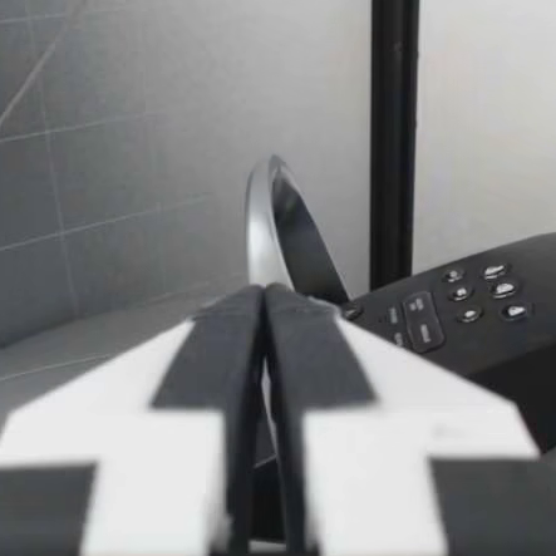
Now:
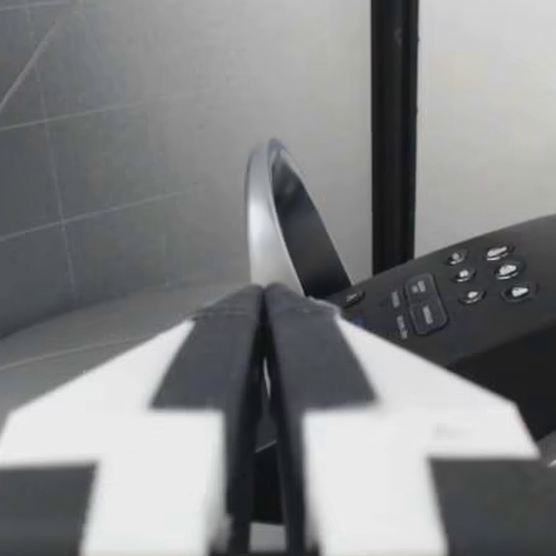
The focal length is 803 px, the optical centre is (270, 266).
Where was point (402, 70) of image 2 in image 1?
[401, 85]
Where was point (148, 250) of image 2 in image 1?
[148, 261]
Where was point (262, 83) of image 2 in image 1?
[263, 96]
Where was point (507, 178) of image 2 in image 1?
[505, 192]
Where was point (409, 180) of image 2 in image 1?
[408, 193]
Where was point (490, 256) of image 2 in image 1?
[487, 275]
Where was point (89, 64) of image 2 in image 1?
[91, 77]
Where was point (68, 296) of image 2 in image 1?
[67, 307]
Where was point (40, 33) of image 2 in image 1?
[43, 45]
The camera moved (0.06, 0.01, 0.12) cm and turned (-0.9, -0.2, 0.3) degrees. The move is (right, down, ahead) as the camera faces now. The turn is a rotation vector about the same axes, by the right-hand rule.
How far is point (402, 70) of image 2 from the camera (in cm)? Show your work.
In image 1: (401, 85)
Lens distortion: small
Without the rotation = (401, 85) rotated by (0.9, 0.2, -0.3) degrees = (403, 71)
Parallax in x = 403 - 402 = 1 px, too small to triangulate
Depth by eye ≈ 43.2 cm
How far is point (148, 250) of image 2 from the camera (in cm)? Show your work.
In image 1: (148, 261)
Lens distortion: small
Without the rotation = (148, 261) rotated by (0.9, 0.2, -0.3) degrees = (151, 249)
Parallax in x = 151 - 148 = 3 px, too small to triangulate
Depth by eye ≈ 40.0 cm
